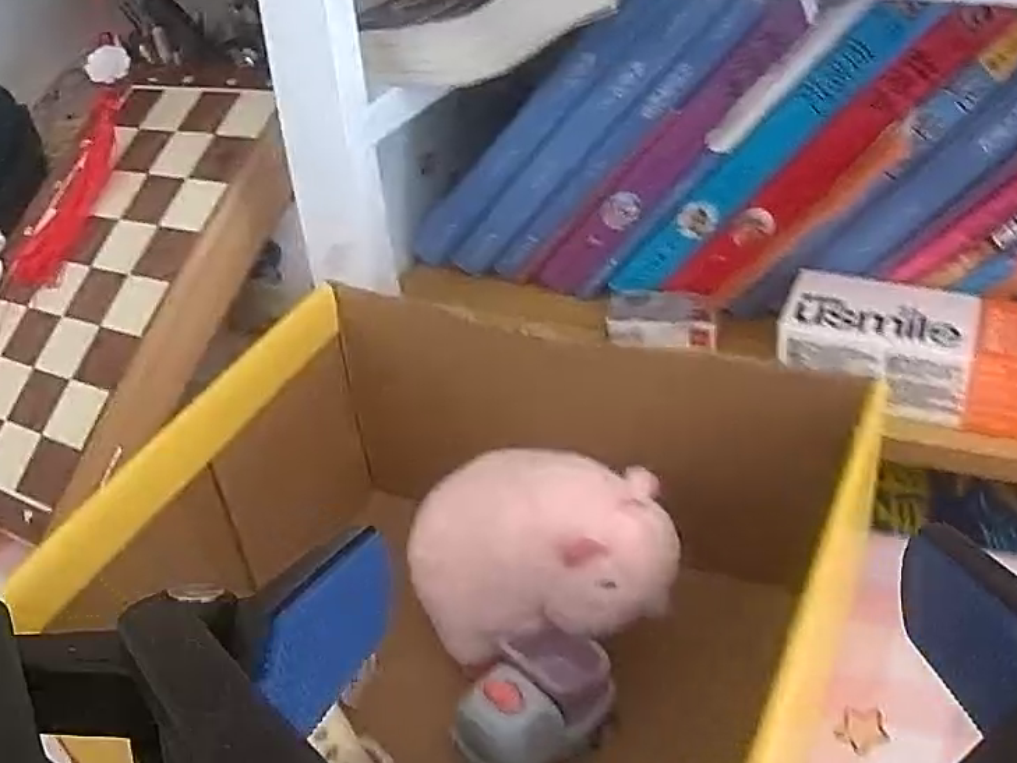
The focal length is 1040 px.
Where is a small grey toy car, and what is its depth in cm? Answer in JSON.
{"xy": [539, 709], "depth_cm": 33.6}
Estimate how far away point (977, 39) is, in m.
0.426
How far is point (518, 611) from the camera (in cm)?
37.0
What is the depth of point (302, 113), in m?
0.452
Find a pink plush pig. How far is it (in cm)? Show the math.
Pixel: (523, 539)
Opposite edges: (520, 449), (560, 629)
Apparent size = sqrt((560 - 520)^2 + (629 - 449)^2) = 184 px
True size: about 6.9 cm
Depth = focal length * true size / apparent size = 1040 * 6.9 / 184 = 39.0 cm
